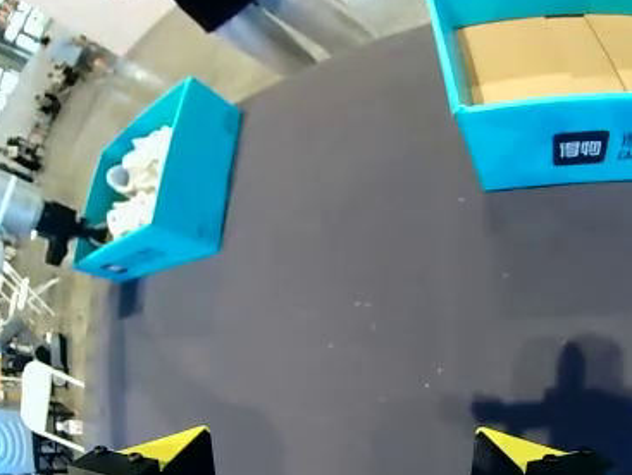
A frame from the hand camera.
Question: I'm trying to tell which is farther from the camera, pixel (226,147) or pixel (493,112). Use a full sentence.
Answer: Out of pixel (226,147) and pixel (493,112), the one further from the camera is pixel (226,147).

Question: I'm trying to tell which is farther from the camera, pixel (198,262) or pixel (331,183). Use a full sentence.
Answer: Out of pixel (198,262) and pixel (331,183), the one further from the camera is pixel (198,262).

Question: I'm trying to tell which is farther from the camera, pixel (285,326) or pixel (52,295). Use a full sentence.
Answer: Out of pixel (285,326) and pixel (52,295), the one further from the camera is pixel (52,295).

